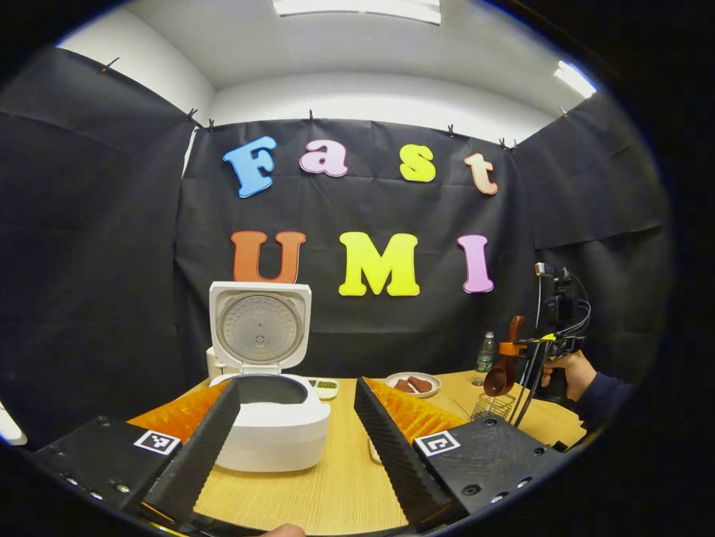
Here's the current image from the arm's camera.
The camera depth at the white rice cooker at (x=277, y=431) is 253 millimeters.
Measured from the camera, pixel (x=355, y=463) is 348 millimeters away.
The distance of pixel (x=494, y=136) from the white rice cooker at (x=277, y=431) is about 1927 millimeters.
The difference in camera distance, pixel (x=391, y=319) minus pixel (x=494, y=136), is -291 millimeters.
